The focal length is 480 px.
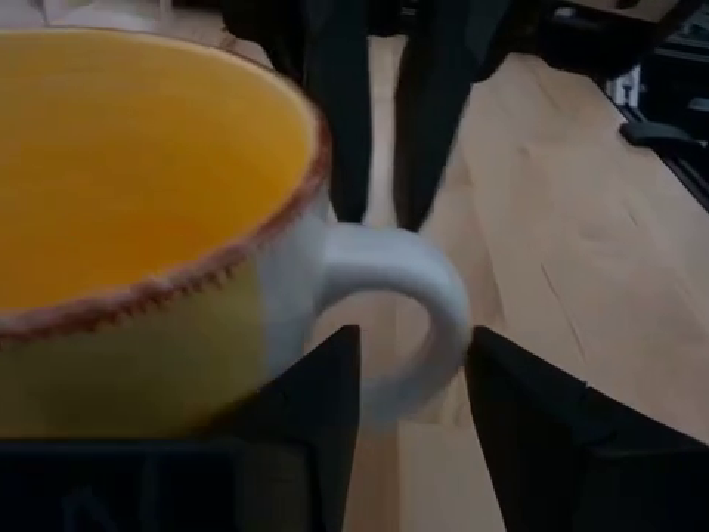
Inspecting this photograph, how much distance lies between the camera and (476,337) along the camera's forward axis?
9.9cm

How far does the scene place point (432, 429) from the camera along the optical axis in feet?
0.511

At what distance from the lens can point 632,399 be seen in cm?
17.3

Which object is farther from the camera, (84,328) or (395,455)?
(395,455)

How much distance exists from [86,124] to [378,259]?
0.069 m

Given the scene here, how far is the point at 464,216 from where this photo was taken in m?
0.254

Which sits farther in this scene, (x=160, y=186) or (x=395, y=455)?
(x=395, y=455)

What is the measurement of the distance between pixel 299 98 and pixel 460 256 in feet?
0.499

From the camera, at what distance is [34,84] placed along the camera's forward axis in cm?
9.7

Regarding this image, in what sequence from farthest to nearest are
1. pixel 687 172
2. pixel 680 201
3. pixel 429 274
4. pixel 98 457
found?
pixel 687 172, pixel 680 201, pixel 429 274, pixel 98 457

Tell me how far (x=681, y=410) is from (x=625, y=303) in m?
0.056

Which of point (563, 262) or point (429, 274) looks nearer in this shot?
point (429, 274)

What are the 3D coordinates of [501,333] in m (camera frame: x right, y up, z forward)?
(0.060, -0.027, 0.193)

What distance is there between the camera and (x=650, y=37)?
5.78 inches

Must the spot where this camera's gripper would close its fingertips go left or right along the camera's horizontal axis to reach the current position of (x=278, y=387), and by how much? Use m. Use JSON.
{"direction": "left", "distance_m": 0.027}

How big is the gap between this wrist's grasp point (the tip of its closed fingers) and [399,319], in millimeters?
83

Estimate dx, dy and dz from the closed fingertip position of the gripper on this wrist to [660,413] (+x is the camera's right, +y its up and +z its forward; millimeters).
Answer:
(98, -34, 61)

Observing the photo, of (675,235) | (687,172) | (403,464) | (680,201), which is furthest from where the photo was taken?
(687,172)

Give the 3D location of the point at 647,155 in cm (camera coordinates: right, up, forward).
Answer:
(21.6, 8.1, 34.0)

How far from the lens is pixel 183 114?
0.332 feet

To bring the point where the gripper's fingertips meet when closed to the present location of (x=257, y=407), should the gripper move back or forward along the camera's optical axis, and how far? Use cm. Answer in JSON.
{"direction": "back", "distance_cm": 4.0}

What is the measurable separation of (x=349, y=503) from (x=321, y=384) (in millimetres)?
77

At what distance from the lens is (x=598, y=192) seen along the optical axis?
0.290 meters

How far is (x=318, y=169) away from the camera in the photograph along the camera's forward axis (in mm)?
72

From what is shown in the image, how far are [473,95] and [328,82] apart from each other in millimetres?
328

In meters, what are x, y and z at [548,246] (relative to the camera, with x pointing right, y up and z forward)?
(0.100, 0.010, 0.242)
